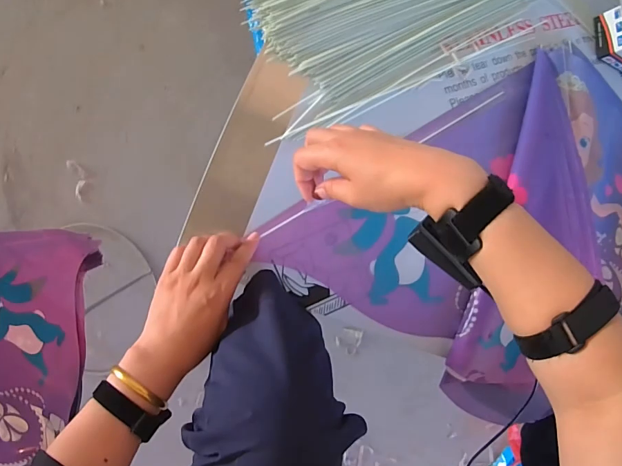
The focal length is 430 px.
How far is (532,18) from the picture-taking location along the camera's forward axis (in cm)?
48.7

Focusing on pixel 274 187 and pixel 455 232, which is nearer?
pixel 455 232

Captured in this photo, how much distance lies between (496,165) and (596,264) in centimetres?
21.5

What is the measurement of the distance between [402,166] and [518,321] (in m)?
0.140

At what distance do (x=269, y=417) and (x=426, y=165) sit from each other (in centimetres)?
20.7

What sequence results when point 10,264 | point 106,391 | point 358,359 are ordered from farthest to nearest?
point 358,359 > point 10,264 > point 106,391

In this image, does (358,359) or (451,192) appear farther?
(358,359)

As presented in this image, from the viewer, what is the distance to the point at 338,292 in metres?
0.467

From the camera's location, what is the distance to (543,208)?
0.464 m

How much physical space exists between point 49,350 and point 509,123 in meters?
0.643

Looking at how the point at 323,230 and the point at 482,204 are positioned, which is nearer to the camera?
the point at 482,204

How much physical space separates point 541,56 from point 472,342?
38.7 centimetres

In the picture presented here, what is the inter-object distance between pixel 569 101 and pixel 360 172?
1.218 feet

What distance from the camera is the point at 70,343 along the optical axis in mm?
442

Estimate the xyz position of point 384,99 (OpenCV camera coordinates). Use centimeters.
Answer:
(8.3, -15.2, 46.2)

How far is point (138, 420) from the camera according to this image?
31.6 cm

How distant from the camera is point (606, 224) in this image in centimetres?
52.0

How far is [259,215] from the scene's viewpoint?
1.473 ft

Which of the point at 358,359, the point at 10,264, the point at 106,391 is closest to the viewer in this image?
the point at 106,391

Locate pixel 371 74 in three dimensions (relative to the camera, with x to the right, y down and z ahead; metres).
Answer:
(0.068, -0.181, 0.458)

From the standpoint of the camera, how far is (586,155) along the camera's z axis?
0.489 metres

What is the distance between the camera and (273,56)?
443mm

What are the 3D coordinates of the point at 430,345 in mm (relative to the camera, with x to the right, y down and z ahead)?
(146, 136, 492)
